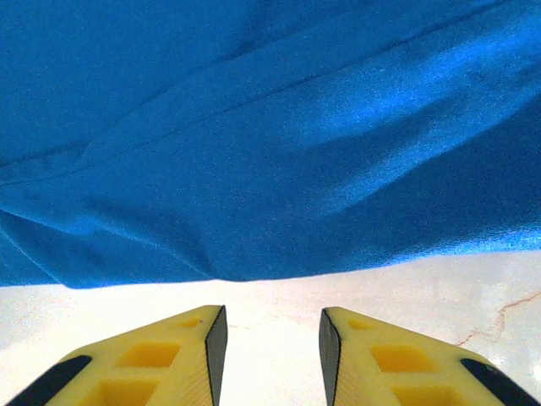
Question: Am I, at my fingertips, closer than 4.9 cm to the blue hem at (254, 275)? Yes or no?
Answer: no

